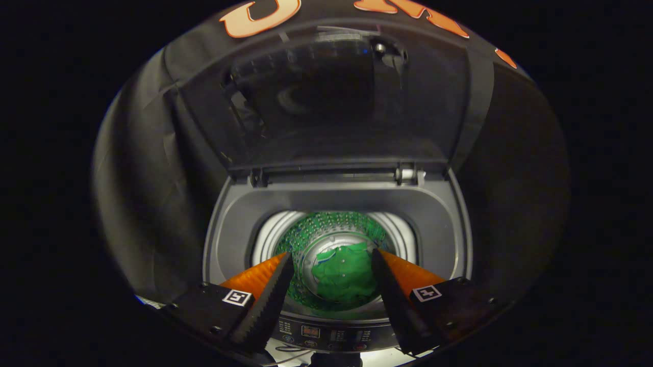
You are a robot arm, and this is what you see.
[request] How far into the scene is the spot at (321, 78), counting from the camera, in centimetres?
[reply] The depth is 14.4 centimetres.
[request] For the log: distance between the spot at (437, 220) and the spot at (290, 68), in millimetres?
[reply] I'd say 292 millimetres.
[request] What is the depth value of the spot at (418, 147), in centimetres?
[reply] 21.0 centimetres from the camera.
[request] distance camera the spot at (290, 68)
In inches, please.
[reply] Somewhere near 5.1 inches.
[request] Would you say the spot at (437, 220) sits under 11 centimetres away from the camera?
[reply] no
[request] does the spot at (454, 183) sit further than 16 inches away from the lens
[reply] no
